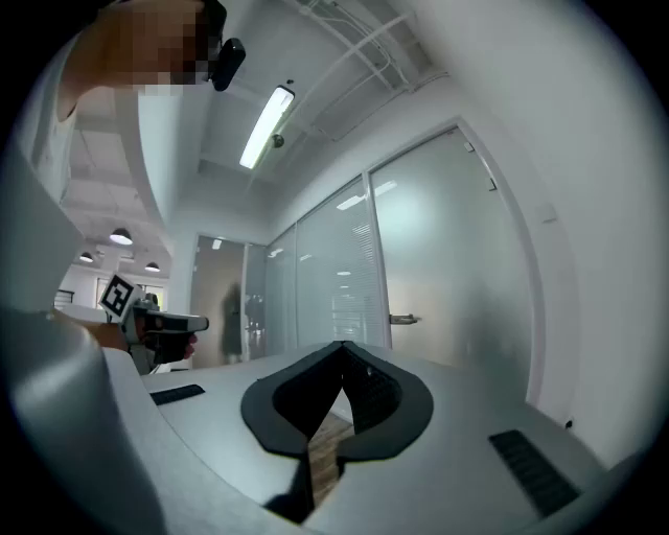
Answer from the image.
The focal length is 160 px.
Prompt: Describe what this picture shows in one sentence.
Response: A fisheye view from a gripper with black jaws shows a white indoor space with frosted glass panels and a door, while a person on the left, whose face is pixelated, holds a device with a black-and-white square marker.

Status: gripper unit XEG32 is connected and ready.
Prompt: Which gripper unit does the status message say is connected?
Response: The connected gripper unit is XEG32.

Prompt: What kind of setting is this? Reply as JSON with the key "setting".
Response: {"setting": "indoor office-like space with white walls and frosted glass panels"}

Prompt: Tell me the distance from the camera to the handle at 405,320. A rough figure will do. Answer in a sentence.
Response: The handle at 405,320 sits about 1.0m away.

